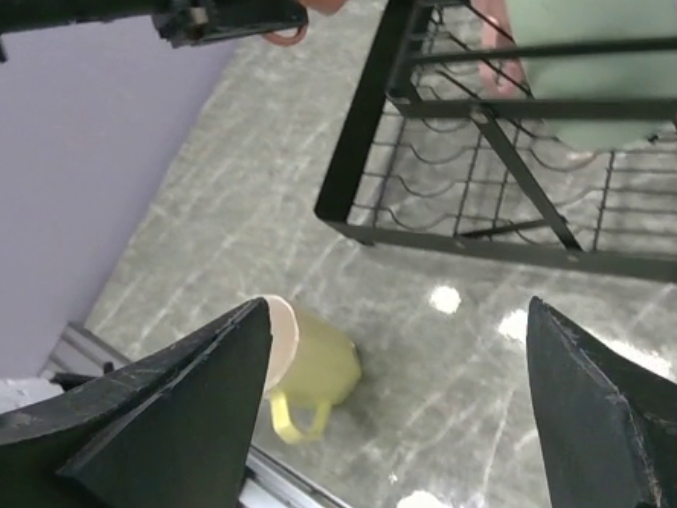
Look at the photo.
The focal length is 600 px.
left or right the plain pink cup located at (x=487, y=0)	Right.
tool tip to the plain pink cup located at (x=487, y=0) along axis	376mm.
Euclidean distance to the yellow cup located at (x=314, y=363) from fingertips	347mm.
